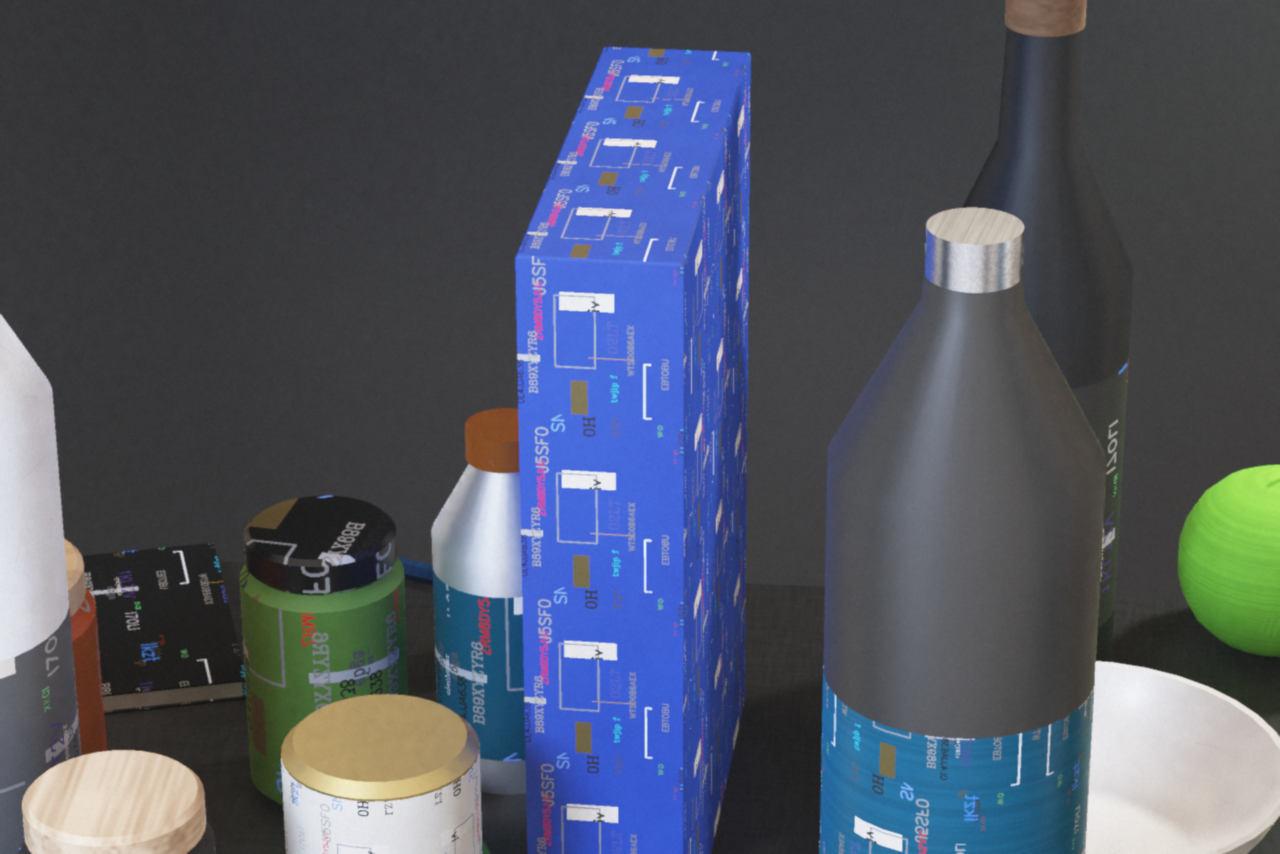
[request] Checking: how far is the jar at (317, 618) from the spot at pixel (1268, 543)? In m, please. Round it.
[reply] 0.4 m
[request] distance from camera to the box at (636, 458)? In m, please. Round it.
[reply] 1.2 m
[request] between the bottle at (962, 575) and the jar at (317, 618) which is further from camera
[reply] the jar
[request] Do you think the spot at pixel (1267, 582) or the spot at pixel (921, 708) is closer to the camera?
[reply] the spot at pixel (921, 708)
[request] Compute the norm of the vector from the box at (636, 458) to the spot at pixel (1267, 582). In m, please. Round it.
[reply] 0.4 m
